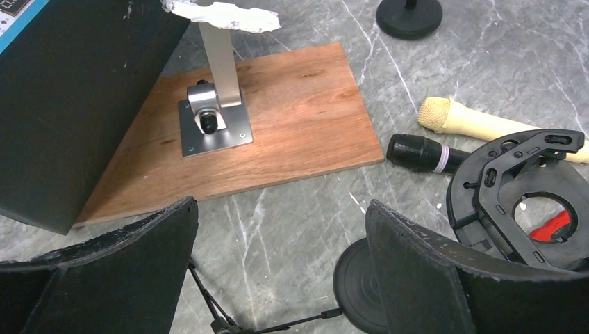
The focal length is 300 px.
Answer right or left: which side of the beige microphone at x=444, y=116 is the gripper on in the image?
left
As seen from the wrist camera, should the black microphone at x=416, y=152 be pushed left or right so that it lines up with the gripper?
left
